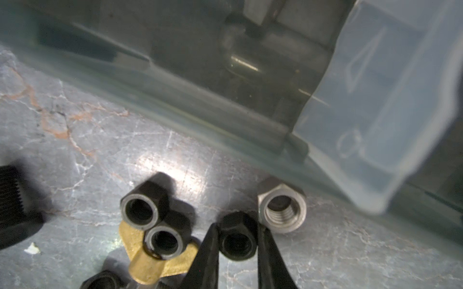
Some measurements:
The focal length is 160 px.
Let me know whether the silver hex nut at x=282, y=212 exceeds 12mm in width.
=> yes
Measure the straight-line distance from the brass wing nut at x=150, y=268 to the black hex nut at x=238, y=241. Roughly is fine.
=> 49mm
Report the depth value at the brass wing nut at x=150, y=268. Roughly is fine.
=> 88mm
